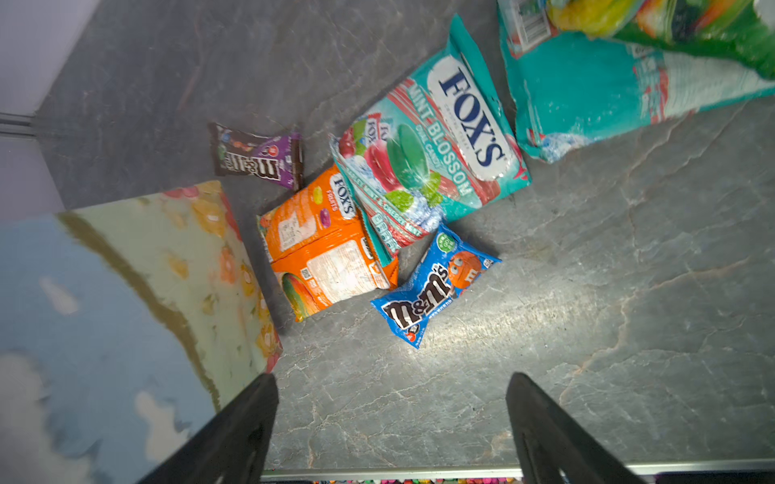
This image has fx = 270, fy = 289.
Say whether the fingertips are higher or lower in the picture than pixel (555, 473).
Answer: higher
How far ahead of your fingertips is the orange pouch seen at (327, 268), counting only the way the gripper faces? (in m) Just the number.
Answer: 0.172
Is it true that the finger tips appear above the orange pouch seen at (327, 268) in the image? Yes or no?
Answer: no
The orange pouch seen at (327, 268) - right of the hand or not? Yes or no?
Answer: no
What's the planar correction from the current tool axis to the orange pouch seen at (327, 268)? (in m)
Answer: 0.066 to the left; 0.064 down
